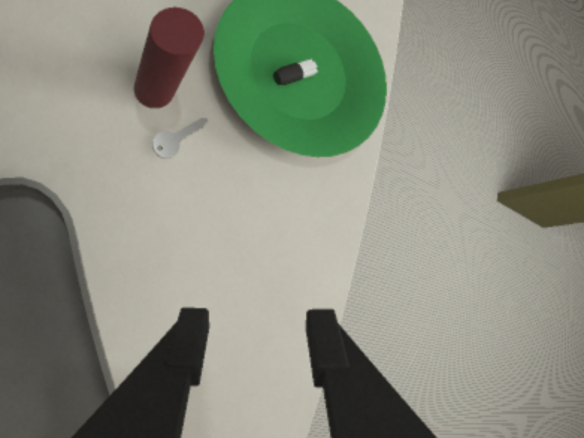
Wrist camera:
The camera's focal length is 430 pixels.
What's farther from the viewpoint: the key near (174, 139) or the cylinder near (168, 56)? Answer in a sentence. Answer: Of the key near (174, 139) and the cylinder near (168, 56), the one farther from the camera is the key.
What depth does the camera see the point at (569, 268) at? Answer in a sentence. Answer: The point at (569, 268) lies at roughly 5.5 feet from the camera.
Find which of the plug near (294, 72) and the point at (411, 186) lies farther from the camera. Answer in a sentence. Answer: Between the plug near (294, 72) and the point at (411, 186), the greater distance from the camera belongs to the point at (411, 186).
Say how much deeper the point at (484, 159) sits than the point at (64, 325). Answer in a sentence. Answer: Relative to the camera, the point at (484, 159) is deeper than the point at (64, 325) by 4.0 feet.
